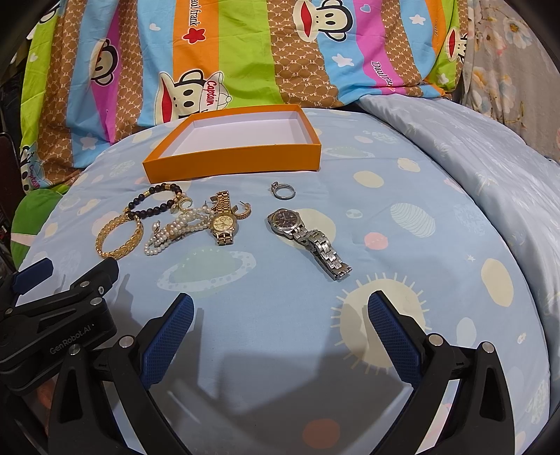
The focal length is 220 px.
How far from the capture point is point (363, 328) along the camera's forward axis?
11.8 centimetres

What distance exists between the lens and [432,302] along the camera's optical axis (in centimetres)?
12.4

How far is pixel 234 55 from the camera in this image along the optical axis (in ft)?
1.405

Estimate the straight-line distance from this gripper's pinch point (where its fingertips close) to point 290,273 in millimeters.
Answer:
21

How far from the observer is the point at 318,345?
0.371 feet

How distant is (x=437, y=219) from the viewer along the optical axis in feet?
0.590

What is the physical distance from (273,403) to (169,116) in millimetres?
631

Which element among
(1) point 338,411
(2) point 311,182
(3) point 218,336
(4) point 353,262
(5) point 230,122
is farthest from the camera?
(5) point 230,122

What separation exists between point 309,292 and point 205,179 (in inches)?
6.87

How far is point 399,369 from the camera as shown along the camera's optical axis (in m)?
0.068

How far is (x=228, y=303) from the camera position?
0.435 ft

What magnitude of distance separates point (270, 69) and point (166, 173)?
446 millimetres

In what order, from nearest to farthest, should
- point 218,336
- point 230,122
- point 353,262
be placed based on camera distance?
point 218,336 → point 353,262 → point 230,122

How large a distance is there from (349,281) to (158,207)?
19.1 centimetres

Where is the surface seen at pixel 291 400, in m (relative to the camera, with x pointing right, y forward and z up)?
(0.005, 0.092, -0.089)

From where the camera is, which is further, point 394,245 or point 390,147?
point 390,147

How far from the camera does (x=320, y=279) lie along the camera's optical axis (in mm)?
143

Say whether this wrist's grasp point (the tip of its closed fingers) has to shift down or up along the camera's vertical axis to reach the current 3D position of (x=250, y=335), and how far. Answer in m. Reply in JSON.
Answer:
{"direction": "down", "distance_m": 0.023}

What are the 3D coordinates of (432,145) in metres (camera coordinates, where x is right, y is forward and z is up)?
(0.240, 0.263, 0.143)

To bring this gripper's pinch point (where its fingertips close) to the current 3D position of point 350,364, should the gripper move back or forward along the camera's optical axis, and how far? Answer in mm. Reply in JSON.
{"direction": "back", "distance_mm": 25}

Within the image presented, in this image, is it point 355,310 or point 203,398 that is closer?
point 203,398

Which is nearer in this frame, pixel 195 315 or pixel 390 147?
pixel 195 315

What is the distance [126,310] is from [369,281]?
179mm

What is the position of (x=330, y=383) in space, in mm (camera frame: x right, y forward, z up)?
(27, 97, -82)

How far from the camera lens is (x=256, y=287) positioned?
0.462 feet

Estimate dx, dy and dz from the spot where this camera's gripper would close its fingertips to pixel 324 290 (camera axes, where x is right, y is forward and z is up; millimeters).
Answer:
(27, 8, 1)

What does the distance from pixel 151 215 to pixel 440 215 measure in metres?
0.302
